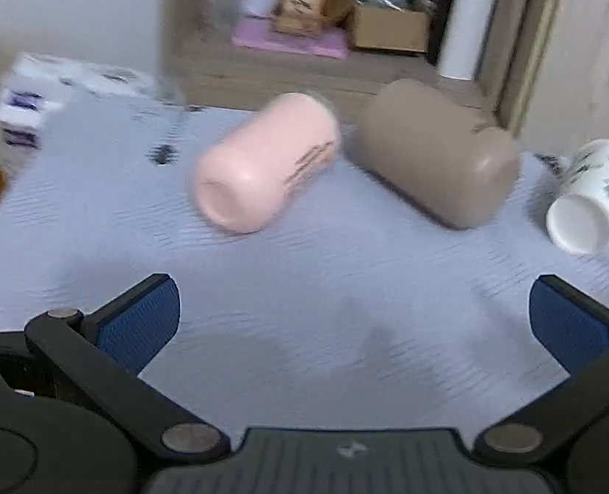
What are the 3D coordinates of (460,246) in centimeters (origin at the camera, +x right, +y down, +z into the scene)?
(10.7, 0.1, 36.6)

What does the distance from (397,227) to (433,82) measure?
0.479 metres

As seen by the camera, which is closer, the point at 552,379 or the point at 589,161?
the point at 552,379

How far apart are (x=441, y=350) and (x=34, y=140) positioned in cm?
80.5

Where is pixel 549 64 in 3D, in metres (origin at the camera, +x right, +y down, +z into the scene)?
(0.322, -0.232, 0.637)

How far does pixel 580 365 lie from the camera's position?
0.111 metres

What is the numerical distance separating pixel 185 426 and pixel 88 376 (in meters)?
0.021

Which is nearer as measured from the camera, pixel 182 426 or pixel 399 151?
pixel 182 426

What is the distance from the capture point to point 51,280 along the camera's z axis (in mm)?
300

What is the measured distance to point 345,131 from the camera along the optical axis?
1.507 ft

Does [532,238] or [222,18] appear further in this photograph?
[222,18]

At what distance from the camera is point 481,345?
30.2 centimetres

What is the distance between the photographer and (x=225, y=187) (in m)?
0.321

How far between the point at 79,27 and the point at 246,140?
36.53 inches

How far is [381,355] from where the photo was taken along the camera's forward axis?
0.291 m

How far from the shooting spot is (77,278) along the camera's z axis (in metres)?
0.304

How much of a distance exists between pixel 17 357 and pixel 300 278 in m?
0.245

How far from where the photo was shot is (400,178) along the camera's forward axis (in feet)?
1.247

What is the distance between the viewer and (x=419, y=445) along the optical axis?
0.206ft

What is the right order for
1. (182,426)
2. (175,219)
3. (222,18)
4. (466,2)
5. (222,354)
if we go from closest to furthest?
(182,426), (222,354), (175,219), (466,2), (222,18)

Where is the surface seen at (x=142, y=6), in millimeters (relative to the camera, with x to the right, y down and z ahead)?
(-339, -476, 1003)

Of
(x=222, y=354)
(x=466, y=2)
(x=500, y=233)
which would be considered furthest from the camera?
(x=466, y=2)

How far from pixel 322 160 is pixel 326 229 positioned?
47 millimetres
